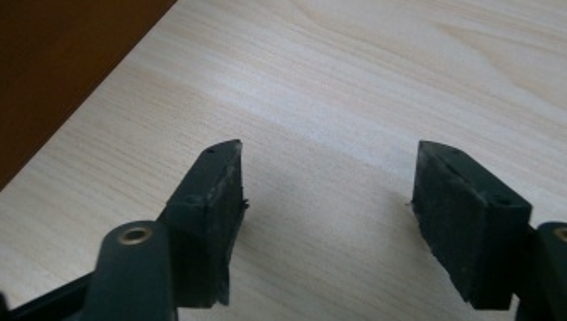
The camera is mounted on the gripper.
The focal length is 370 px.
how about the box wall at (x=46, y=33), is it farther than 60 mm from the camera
Yep.

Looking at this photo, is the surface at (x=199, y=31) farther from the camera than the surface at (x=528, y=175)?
Yep.

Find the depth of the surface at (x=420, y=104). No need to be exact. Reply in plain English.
The range from the camera to the surface at (x=420, y=104) is 126 mm.

